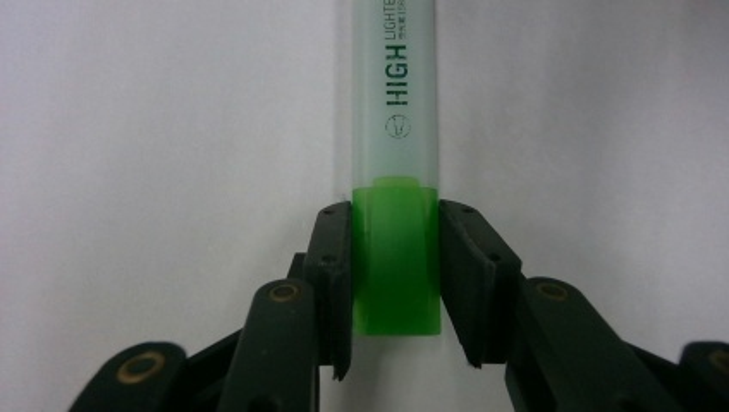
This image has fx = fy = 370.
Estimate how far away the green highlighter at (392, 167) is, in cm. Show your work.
Physical span: about 2.1 cm
Opposite edges: (355, 167), (437, 167)
Span in the image = 437 - 355 = 82 px
Depth = focal length * physical span / span in the image = 370 * 2.1 / 82 = 9.5 cm
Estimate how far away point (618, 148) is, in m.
0.120
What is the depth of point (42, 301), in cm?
11.2
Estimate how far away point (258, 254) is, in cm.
11.4
